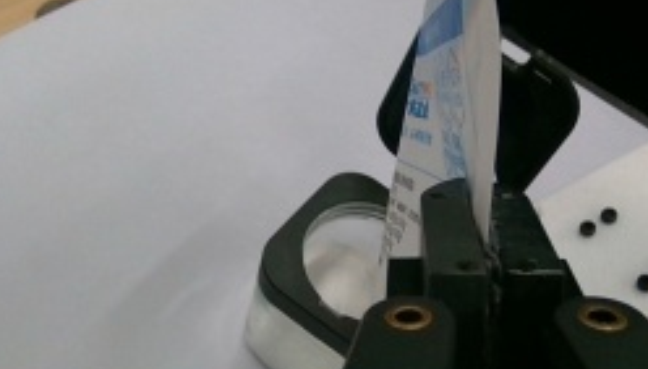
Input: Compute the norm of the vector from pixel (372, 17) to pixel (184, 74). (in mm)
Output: approximately 165 millimeters
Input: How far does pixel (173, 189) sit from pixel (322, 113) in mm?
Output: approximately 114 millimeters
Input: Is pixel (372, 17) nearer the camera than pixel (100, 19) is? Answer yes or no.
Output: no
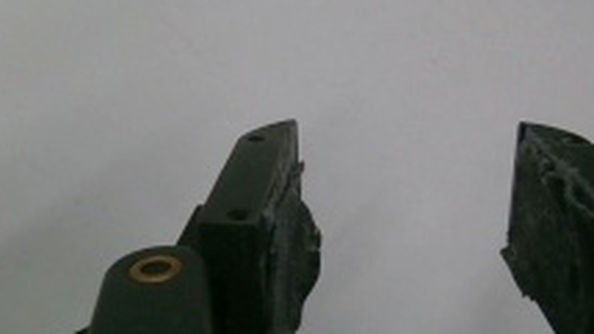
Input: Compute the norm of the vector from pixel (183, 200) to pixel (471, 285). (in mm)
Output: approximately 77 millimeters
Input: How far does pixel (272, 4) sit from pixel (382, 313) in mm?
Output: approximately 100 millimeters
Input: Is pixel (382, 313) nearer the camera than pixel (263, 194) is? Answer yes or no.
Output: no
